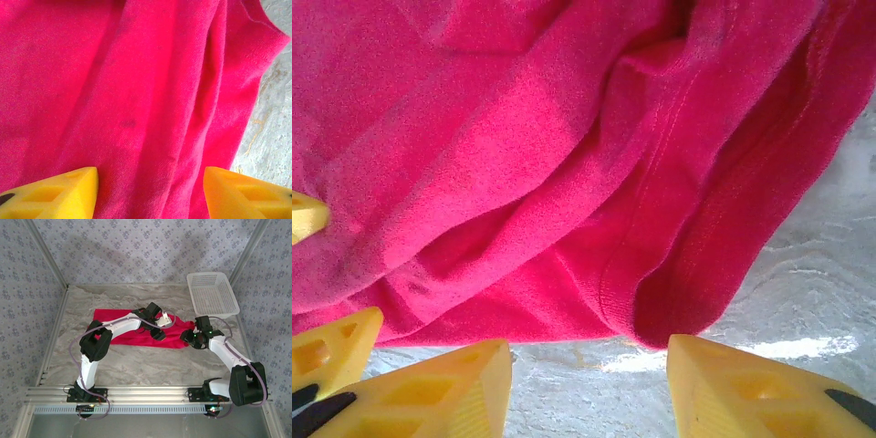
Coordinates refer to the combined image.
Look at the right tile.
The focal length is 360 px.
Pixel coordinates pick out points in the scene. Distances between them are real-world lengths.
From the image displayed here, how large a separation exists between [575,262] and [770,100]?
0.091 m

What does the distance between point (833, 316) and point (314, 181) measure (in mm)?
243

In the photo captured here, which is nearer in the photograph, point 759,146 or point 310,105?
point 759,146

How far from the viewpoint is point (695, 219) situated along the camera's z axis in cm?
12.7

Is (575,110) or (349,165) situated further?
(349,165)

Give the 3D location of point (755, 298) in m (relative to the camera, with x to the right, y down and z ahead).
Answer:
(0.065, 0.030, 0.134)

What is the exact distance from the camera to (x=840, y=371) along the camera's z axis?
0.125m

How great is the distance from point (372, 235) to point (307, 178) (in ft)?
0.230

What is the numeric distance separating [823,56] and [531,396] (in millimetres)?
203

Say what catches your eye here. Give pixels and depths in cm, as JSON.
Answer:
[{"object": "rolled hem", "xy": [657, 301], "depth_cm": 13.0}]

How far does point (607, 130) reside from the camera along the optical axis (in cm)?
11.8

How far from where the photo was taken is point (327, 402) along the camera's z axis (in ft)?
0.205

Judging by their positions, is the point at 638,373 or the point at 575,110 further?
the point at 638,373

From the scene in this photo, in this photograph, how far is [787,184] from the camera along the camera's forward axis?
0.113m

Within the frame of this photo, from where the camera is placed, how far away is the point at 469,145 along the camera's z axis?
123 millimetres

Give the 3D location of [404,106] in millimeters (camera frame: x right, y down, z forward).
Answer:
(-74, -46, 145)

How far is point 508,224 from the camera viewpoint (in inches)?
5.59

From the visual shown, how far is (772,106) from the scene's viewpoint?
11.3 cm
